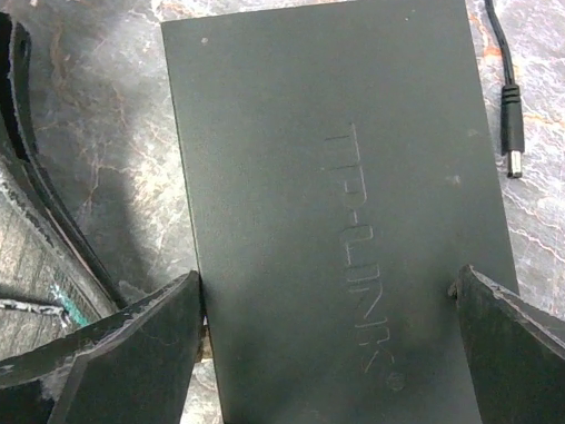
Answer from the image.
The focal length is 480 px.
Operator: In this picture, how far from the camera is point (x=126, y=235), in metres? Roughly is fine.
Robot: 0.18
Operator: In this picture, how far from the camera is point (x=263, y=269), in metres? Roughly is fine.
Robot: 0.15
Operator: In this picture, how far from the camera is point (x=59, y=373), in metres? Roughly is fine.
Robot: 0.08
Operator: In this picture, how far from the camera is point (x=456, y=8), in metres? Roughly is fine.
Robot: 0.16
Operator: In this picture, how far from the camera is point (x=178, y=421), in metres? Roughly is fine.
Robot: 0.13
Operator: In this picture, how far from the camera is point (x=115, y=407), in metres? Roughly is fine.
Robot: 0.09
